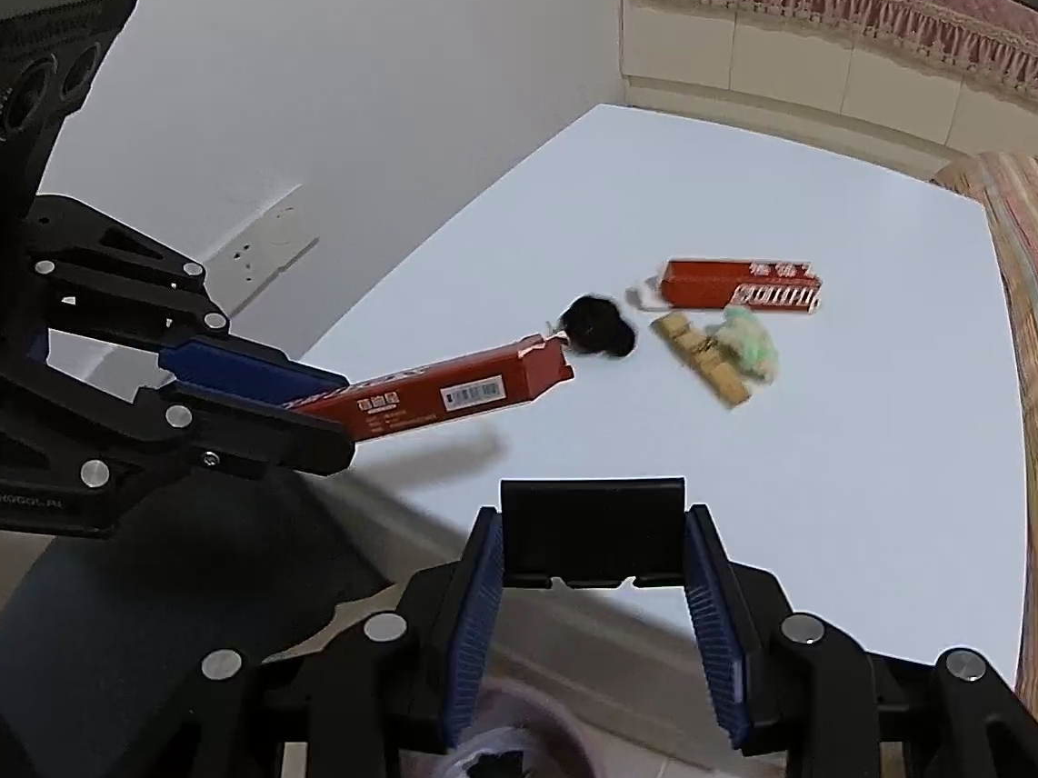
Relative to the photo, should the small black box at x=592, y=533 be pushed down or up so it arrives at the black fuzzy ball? up
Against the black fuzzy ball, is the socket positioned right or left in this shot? left
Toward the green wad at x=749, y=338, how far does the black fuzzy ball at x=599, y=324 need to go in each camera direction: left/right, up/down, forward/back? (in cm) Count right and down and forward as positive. +6.6, +0.5, -0.2
